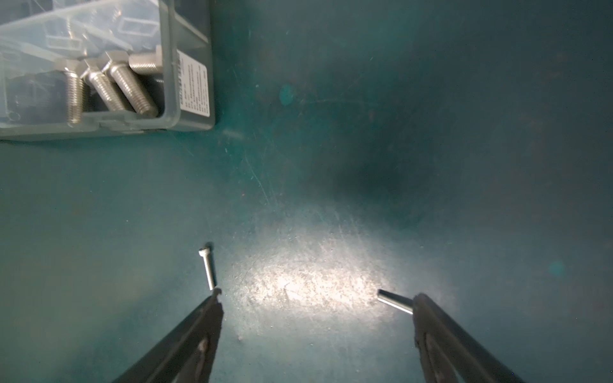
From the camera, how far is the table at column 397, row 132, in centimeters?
15.1 centimeters
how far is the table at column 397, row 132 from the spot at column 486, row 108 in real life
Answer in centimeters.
5.5 centimeters
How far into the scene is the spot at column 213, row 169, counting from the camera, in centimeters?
18.7 centimeters
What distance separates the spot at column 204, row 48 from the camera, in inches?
6.3 inches
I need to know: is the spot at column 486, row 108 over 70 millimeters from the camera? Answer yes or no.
yes
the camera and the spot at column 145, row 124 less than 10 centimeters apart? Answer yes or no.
no
